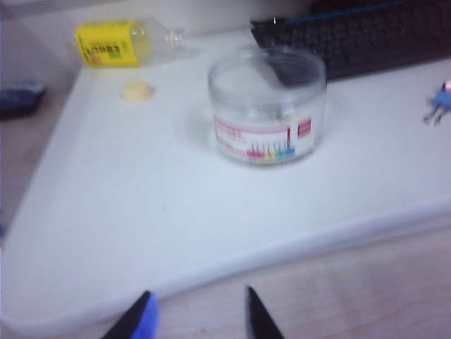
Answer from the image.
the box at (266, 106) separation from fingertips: 171 mm.
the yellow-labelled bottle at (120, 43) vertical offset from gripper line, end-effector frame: 17 mm up.
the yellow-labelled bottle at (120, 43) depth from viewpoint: 449 mm.
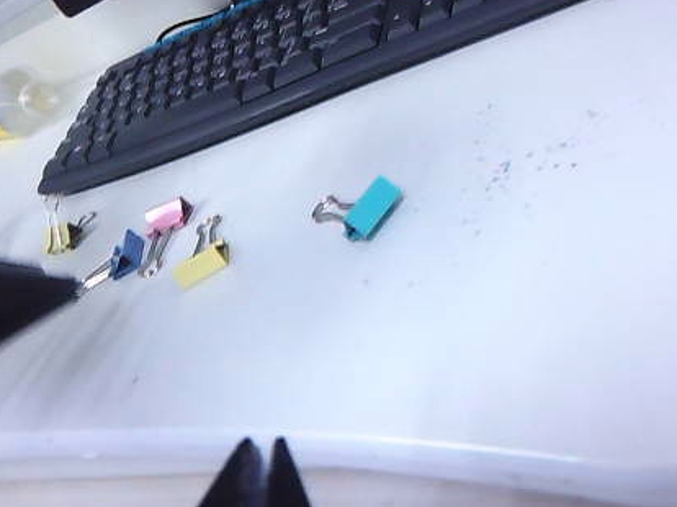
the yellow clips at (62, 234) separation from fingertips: 402 mm.
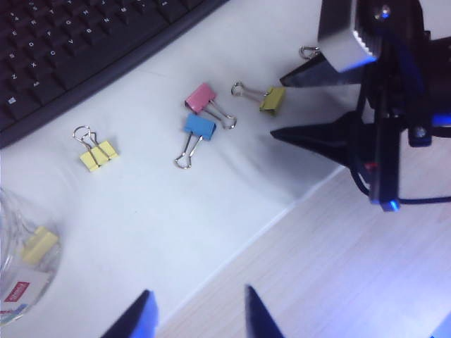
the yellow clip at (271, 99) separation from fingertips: 227 mm.
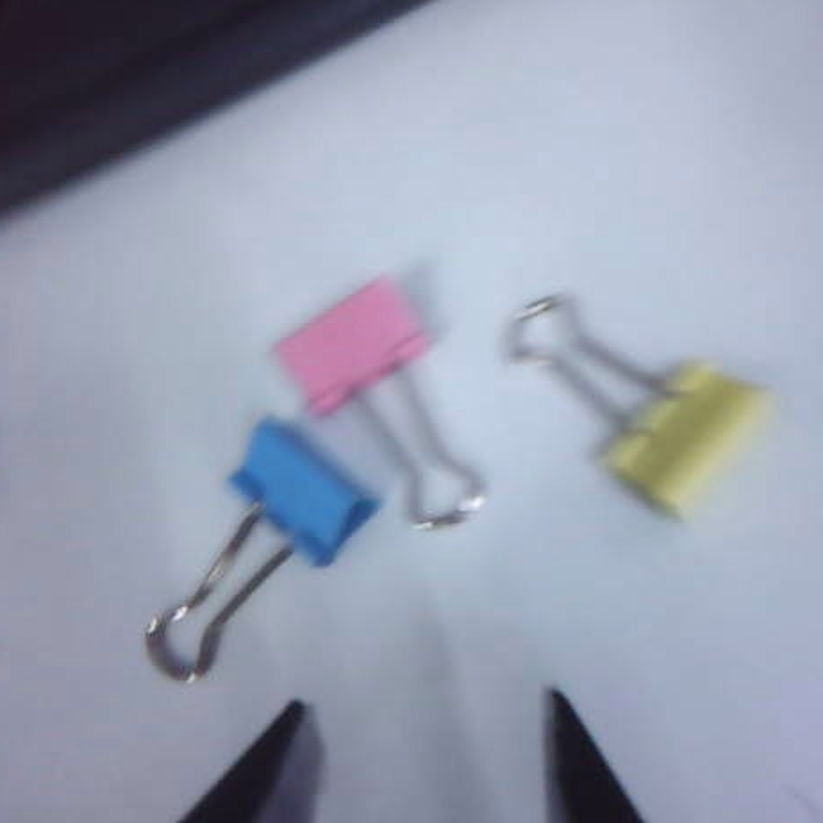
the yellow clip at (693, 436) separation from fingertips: 70 mm.
